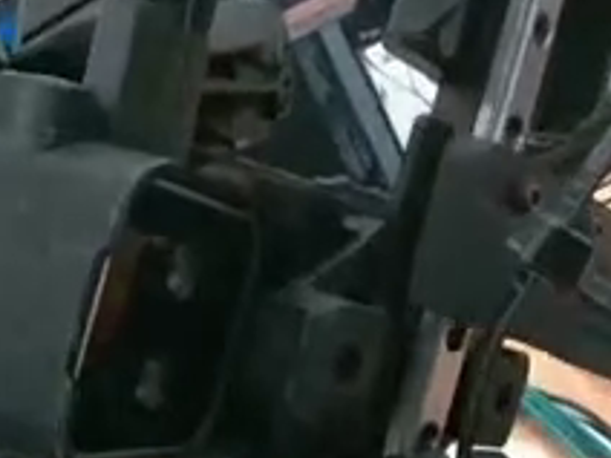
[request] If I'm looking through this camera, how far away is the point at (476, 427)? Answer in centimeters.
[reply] 16.8 cm or so.
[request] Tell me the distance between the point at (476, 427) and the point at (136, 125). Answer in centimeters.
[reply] About 8.0 cm, straight-line.
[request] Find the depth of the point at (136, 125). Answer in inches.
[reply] The point at (136, 125) sits about 6.0 in away.
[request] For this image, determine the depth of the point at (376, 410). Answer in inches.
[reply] About 6.3 in from the camera.
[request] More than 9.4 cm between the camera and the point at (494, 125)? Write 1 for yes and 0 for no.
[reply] 1
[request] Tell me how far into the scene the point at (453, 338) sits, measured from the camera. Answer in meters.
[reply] Looks like 0.163 m.
